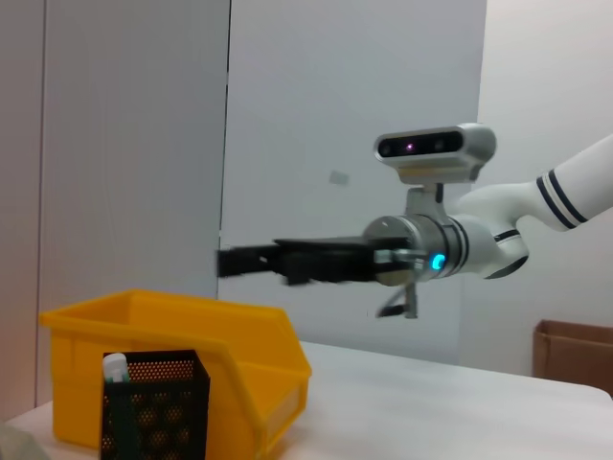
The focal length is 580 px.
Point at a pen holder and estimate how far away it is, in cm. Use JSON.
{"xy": [154, 408], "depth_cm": 40.4}
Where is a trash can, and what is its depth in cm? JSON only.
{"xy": [238, 335], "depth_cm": 60.8}
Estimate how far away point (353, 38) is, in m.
0.906
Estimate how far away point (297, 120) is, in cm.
94.1
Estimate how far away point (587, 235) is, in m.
2.632
